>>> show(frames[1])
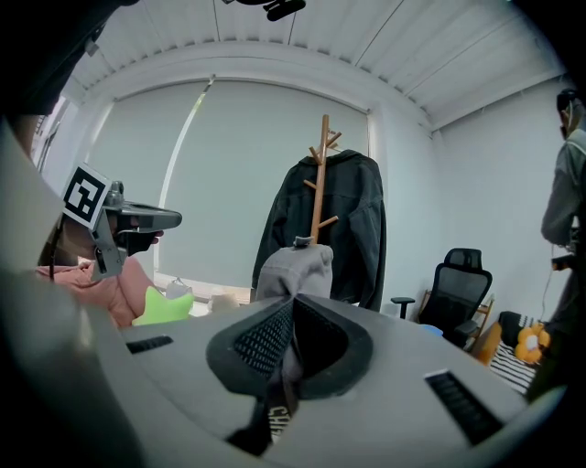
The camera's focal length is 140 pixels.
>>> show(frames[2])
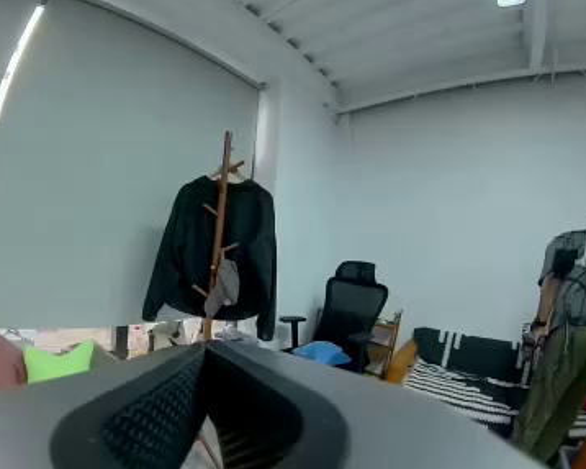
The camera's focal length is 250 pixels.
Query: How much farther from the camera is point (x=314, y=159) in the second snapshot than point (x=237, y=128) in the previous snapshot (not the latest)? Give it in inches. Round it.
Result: 59 inches.
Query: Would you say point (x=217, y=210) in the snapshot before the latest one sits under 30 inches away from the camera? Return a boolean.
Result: False
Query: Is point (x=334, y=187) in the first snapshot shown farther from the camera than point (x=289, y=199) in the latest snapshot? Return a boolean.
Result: False
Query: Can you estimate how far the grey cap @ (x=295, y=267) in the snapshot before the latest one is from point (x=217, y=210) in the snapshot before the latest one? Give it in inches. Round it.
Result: 44 inches.
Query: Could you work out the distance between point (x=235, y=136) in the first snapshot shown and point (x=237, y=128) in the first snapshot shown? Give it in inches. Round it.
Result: 4 inches.
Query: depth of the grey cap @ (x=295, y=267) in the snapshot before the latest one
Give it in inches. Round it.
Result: 5 inches.
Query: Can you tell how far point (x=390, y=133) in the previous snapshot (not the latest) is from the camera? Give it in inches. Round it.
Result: 43 inches.
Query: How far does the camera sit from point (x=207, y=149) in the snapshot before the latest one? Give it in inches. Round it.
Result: 39 inches.
